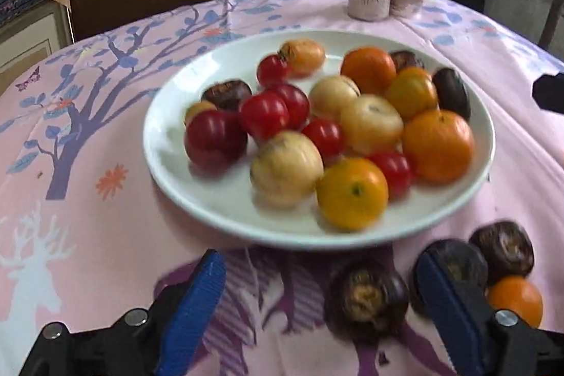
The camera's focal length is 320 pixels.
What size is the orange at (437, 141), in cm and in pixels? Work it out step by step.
Physical size ≈ 4.6 cm
Endpoints: (420, 113), (459, 178)
Apparent size = sqrt((459 - 420)^2 + (178 - 113)^2) = 76 px
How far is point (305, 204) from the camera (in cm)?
18.3
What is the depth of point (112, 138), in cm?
23.7
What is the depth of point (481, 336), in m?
0.07
